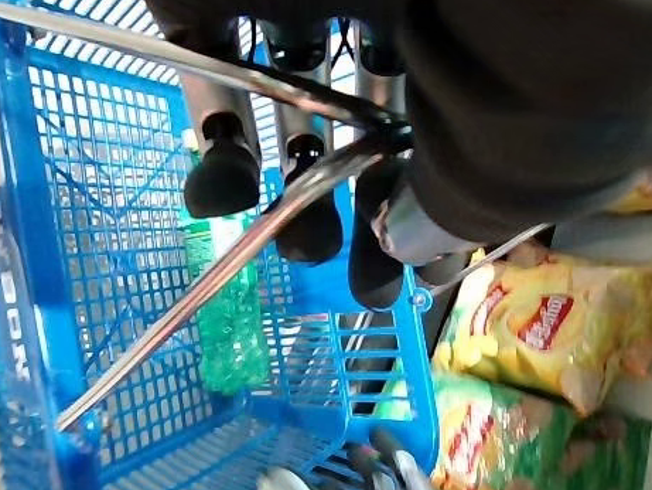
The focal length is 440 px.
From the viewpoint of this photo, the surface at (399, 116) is 10.8 cm away.
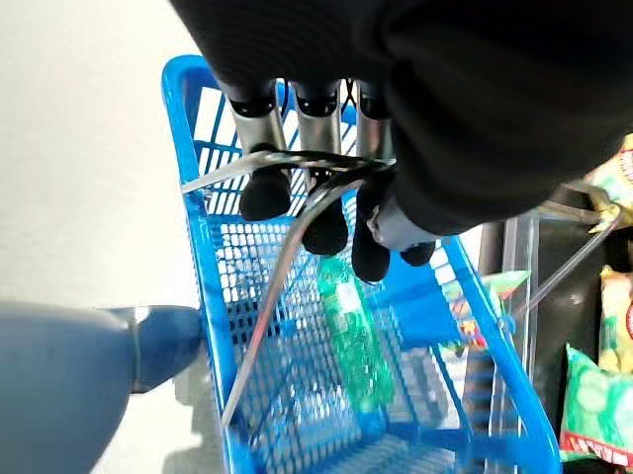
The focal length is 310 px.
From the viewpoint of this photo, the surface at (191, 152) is 20.4 cm away.
